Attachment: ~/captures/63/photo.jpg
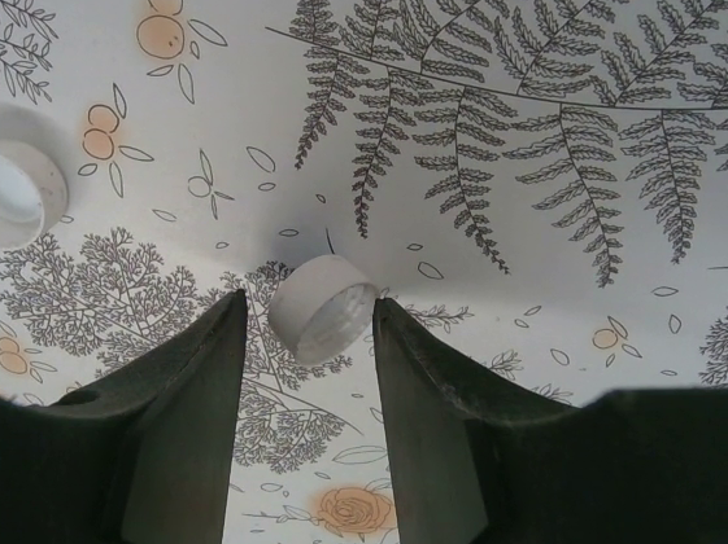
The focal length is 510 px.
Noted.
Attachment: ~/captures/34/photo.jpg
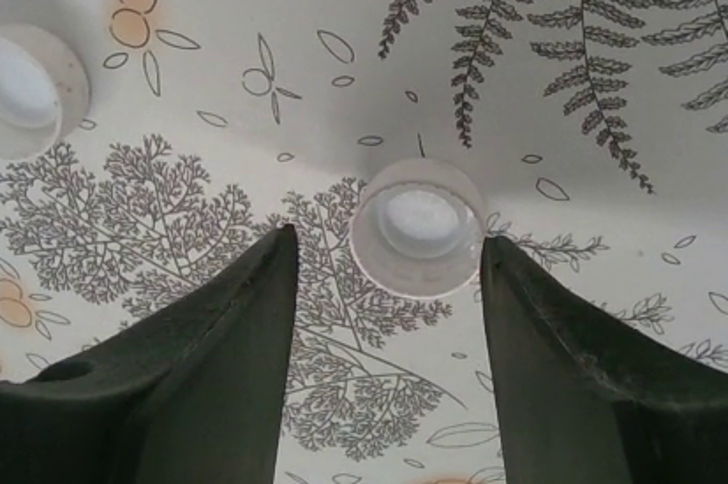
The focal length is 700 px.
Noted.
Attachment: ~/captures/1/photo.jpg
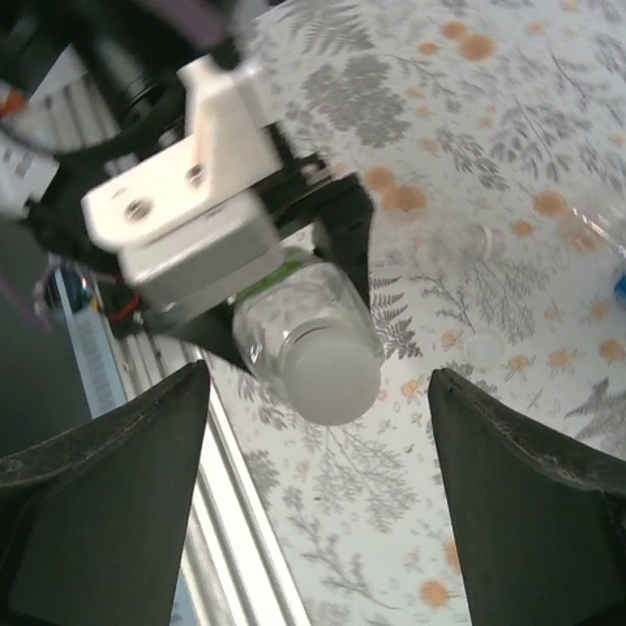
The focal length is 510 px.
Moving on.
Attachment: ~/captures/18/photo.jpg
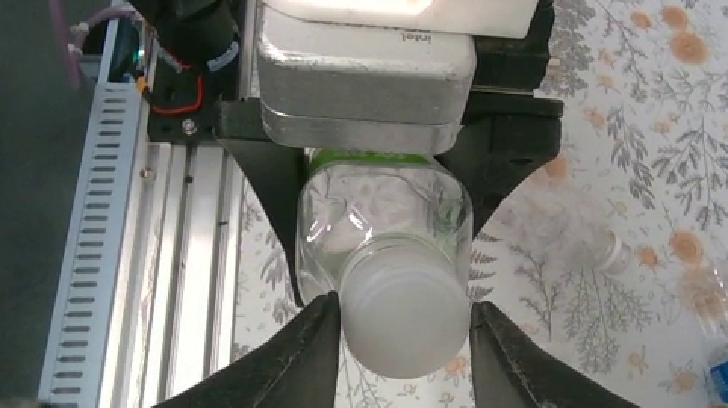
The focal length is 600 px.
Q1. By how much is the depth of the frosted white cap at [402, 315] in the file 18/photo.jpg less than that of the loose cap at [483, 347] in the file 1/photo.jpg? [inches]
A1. 12.1 inches

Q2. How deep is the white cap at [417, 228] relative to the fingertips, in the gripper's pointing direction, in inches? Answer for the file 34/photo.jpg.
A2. approx. 0.6 inches

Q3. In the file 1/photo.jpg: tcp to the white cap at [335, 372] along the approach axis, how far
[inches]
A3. approx. 0.5 inches

